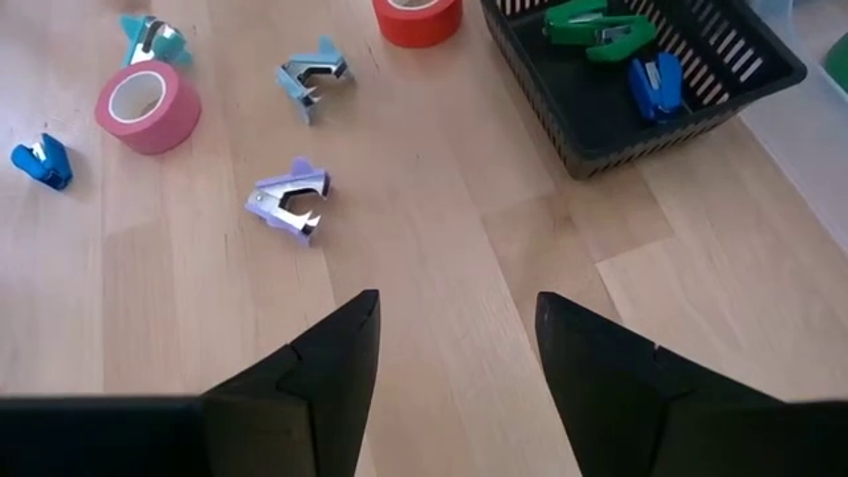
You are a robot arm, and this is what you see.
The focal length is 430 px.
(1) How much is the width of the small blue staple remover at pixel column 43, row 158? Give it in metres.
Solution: About 0.039 metres
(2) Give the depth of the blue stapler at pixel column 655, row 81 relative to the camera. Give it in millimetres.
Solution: About 246 millimetres
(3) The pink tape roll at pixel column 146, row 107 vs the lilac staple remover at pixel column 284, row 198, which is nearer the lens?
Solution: The lilac staple remover
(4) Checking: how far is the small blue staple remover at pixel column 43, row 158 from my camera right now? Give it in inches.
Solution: About 11.5 inches
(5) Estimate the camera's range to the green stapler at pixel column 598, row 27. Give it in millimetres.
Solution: About 267 millimetres
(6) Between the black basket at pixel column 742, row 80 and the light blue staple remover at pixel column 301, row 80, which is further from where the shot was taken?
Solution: The light blue staple remover
